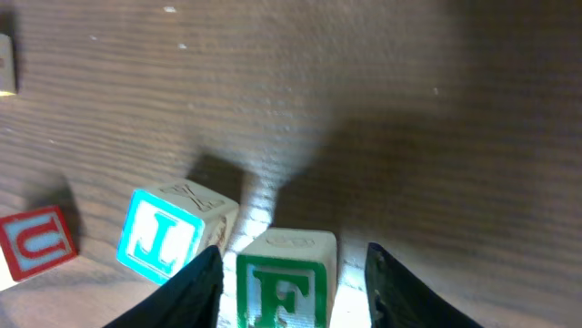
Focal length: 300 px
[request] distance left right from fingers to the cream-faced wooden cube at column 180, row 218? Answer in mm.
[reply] left: 37 mm
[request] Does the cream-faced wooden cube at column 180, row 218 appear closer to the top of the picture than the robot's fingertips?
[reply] yes
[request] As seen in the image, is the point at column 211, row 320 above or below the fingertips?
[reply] below
